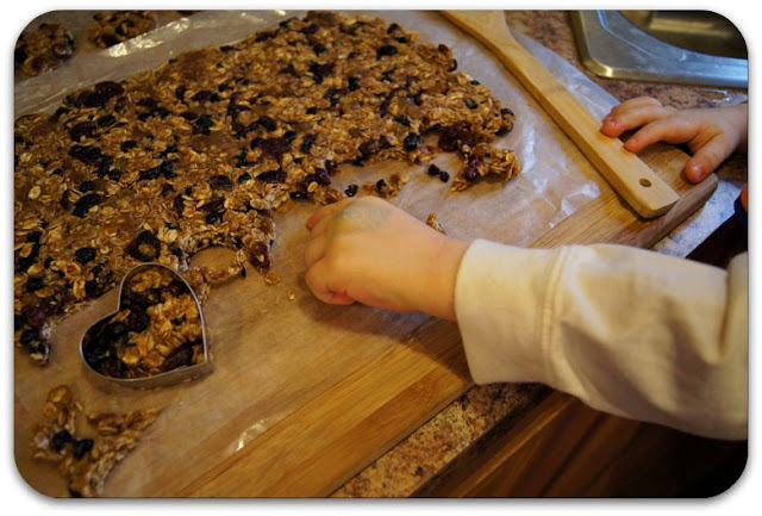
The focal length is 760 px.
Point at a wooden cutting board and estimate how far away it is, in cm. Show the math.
Location: (310, 379)
Opposite edges: (24, 474), (714, 184)
Span in the image = sqrt((714 - 24)^2 + (474 - 184)^2) = 748 px
Real span ≈ 37.3 cm
Depth = focal length * real span / span in the image = 760 * 37.3 / 748 = 37.9 cm
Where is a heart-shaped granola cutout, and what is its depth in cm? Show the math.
Location: (149, 333)
Opposite edges: (107, 378), (189, 286)
Span in the image = sqrt((189 - 107)^2 + (378 - 286)^2) = 123 px
Real span ≈ 6.2 cm
Depth = focal length * real span / span in the image = 760 * 6.2 / 123 = 38.3 cm
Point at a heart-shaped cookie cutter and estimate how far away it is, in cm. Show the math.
Location: (160, 377)
Opposite edges: (91, 325), (212, 366)
Span in the image = sqrt((212 - 91)^2 + (366 - 325)^2) = 128 px
Real span ≈ 6.3 cm
Depth = focal length * real span / span in the image = 760 * 6.3 / 128 = 37.4 cm
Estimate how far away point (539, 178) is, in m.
0.464
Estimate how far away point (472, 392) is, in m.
0.383
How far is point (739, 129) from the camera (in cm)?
47.5
